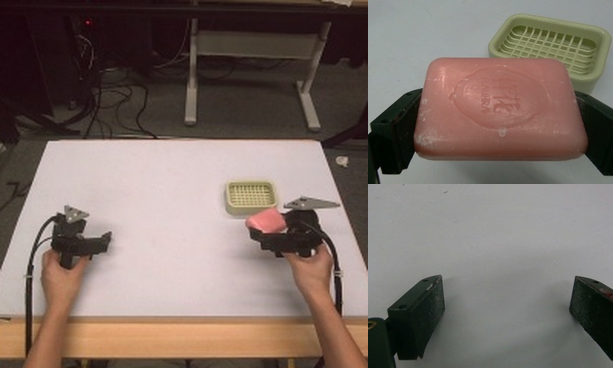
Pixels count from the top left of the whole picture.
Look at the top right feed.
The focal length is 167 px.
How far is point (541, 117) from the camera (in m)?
0.071
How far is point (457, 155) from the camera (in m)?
0.067
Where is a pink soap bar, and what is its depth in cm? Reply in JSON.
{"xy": [500, 110], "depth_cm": 7.3}
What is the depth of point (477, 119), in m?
0.071
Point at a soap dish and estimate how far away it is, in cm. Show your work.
Position in the image: (551, 46)
Endpoints: (502, 25), (604, 65)
Size in the image = √((604 − 502)² + (65 − 25)²) = 110 px
Physical size ≈ 12.4 cm
Distance = focal length × physical size ÷ size in the image = 167 × 12.4 ÷ 110 = 18.8 cm
